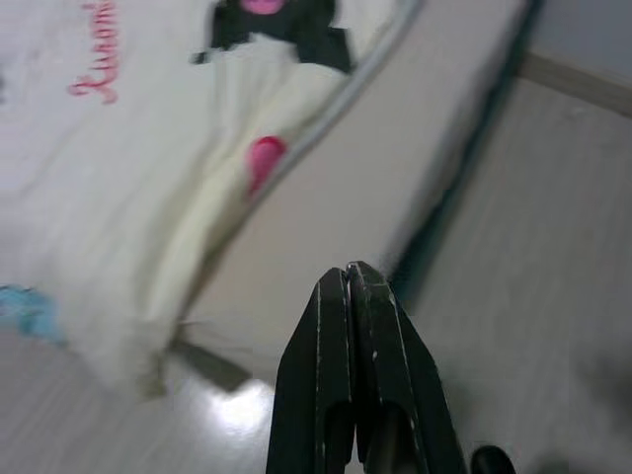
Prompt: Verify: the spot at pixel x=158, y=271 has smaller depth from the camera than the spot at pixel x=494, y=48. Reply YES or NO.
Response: YES

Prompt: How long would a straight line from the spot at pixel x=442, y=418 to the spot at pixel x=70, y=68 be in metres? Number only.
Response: 0.494

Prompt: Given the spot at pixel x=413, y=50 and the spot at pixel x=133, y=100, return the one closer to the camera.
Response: spot at pixel x=133, y=100

